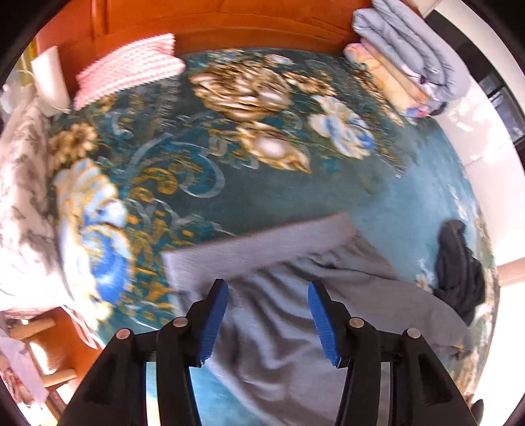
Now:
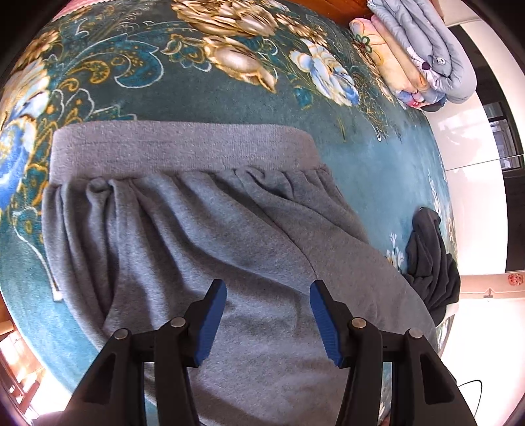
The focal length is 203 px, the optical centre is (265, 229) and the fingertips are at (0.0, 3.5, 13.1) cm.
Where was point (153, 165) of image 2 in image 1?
[251, 268]
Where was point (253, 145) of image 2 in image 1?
[310, 237]
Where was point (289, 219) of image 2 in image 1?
[340, 282]
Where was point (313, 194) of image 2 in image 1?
[353, 259]
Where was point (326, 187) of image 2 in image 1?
[361, 249]
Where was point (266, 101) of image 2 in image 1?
[306, 184]
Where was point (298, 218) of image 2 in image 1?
[346, 279]
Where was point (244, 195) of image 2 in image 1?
[309, 274]
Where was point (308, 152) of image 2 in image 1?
[346, 227]
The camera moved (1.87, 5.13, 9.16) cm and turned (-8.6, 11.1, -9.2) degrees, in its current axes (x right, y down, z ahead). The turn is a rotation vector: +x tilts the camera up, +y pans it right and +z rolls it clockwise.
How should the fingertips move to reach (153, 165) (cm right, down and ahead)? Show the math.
Same point in image 1: (251, 268)
Lens distortion: too large to triangulate
Depth ≈ 13.7 cm
Right of the camera ≈ -8.8 cm
Down from the camera ≈ -5.0 cm
Offset = (right, down, depth) − fingertips = (-8.8, -5.0, 13.7) − (0.0, 3.5, 13.1) = (-8.8, -8.5, 0.6) cm
Between the fingers? no
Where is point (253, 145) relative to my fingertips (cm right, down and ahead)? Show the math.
Same point in image 1: (310, 237)
Lens distortion: too large to triangulate
Depth ≈ 16.9 cm
Right of the camera ≈ -1.0 cm
Down from the camera ≈ -7.4 cm
Offset = (right, down, depth) − fingertips = (-1.0, -7.4, 16.9) − (0.0, 3.5, 13.1) = (-1.0, -10.9, 3.8) cm
Between the fingers? no
